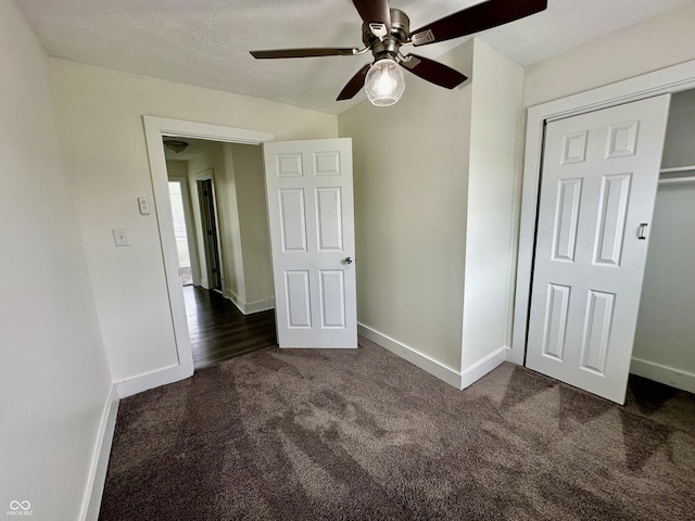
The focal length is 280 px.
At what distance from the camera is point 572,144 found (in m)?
1.90

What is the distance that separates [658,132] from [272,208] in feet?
8.64

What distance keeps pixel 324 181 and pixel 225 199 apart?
217 cm

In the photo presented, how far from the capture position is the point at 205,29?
1539 mm

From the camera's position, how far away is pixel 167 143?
3.65 metres

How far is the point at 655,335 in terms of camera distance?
2061mm

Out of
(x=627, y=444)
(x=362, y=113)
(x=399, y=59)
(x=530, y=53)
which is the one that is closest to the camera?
(x=399, y=59)

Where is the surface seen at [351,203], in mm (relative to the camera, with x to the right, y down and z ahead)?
(34, -516, 2537)

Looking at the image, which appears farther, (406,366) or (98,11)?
(406,366)

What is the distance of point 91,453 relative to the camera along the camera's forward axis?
1388 mm

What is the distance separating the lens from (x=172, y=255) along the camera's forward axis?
2180 millimetres

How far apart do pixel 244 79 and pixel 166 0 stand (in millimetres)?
817

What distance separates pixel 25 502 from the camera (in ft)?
2.64

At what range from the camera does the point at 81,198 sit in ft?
6.08

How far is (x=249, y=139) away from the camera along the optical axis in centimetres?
244

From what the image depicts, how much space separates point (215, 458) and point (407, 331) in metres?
1.62

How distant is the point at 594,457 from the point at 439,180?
1.81 meters

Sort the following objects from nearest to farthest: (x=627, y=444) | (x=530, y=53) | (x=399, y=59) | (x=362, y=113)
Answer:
1. (x=399, y=59)
2. (x=627, y=444)
3. (x=530, y=53)
4. (x=362, y=113)

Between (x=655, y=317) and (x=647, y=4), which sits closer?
(x=647, y=4)

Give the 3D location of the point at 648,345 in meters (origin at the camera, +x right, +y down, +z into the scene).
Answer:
(2.25, 0.64, 2.10)

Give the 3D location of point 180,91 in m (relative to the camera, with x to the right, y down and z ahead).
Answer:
(-1.27, -1.28, 2.13)

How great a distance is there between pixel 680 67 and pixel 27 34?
11.1ft
